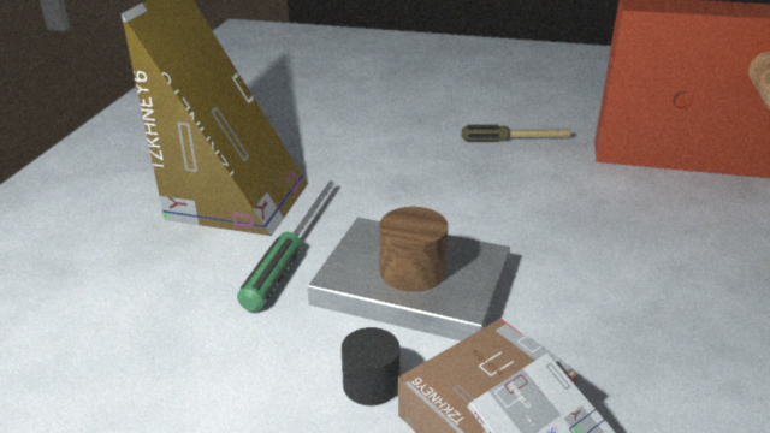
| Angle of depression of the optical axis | 33° |
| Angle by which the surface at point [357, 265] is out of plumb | 90° |
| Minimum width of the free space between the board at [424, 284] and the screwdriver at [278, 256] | 21 millimetres |
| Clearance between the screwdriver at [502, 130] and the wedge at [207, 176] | 143 millimetres |
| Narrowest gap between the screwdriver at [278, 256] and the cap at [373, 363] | 70 millimetres |
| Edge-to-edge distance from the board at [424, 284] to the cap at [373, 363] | 33 millimetres |
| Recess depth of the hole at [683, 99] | 4 millimetres |
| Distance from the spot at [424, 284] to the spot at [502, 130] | 233 millimetres |
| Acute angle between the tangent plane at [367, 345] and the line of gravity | 90° |
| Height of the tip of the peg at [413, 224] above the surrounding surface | 34 millimetres |
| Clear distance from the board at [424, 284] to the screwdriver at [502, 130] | 158 millimetres |
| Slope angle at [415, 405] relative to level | 90° |
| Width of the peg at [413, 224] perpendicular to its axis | 40 millimetres |
